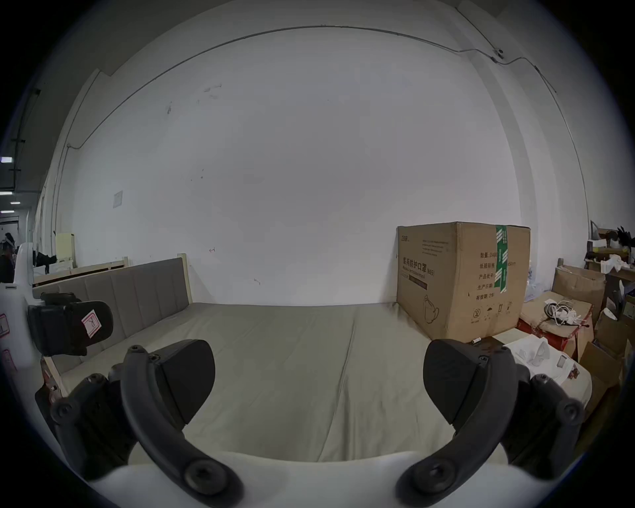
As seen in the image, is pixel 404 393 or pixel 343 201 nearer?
pixel 404 393

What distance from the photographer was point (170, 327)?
2.530 feet

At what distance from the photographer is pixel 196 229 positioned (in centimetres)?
116.6

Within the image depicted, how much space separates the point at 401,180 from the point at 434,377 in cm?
125.8

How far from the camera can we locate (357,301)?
117.9 centimetres

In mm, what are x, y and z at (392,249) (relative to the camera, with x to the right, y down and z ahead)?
(483, -33, 1142)

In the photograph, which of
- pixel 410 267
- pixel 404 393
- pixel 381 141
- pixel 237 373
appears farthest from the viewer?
pixel 381 141

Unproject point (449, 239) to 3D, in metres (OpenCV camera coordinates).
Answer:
(0.484, -0.053, 0.579)

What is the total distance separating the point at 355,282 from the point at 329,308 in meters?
0.233

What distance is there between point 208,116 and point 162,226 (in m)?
0.967

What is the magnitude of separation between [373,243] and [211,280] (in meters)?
1.141

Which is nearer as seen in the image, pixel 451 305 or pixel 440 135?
pixel 451 305

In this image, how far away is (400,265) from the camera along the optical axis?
1108 millimetres

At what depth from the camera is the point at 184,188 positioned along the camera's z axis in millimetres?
1136

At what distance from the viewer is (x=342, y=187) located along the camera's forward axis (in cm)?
111.3

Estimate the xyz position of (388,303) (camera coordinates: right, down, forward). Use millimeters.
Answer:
(457, 315, 1133)

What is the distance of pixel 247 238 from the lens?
1.163 metres

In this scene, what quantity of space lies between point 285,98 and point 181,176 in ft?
3.232

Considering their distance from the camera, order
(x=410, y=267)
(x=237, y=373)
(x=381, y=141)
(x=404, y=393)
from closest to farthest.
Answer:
(x=404, y=393), (x=237, y=373), (x=410, y=267), (x=381, y=141)

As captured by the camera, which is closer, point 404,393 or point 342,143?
point 404,393

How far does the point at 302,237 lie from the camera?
1.152 meters

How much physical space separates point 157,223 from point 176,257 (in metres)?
0.366

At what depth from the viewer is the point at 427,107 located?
0.997 metres
